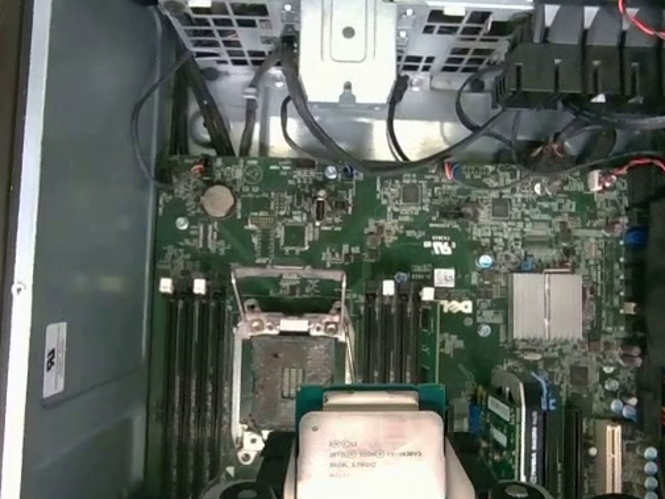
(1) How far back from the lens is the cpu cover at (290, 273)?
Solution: I'd estimate 13.1 in.
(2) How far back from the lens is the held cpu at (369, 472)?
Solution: I'd estimate 6.1 in.
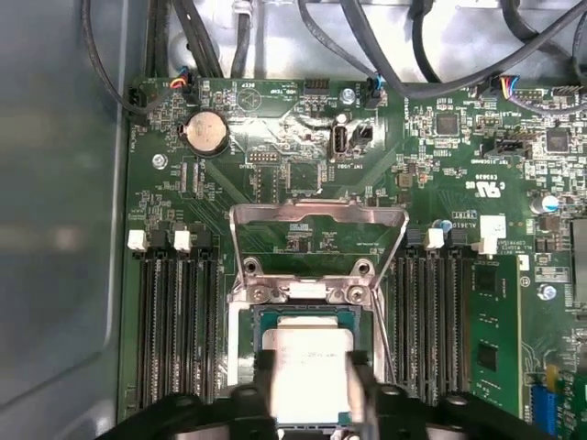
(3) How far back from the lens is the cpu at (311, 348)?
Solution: I'd estimate 6.3 in.
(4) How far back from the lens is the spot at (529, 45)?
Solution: I'd estimate 6.9 in.
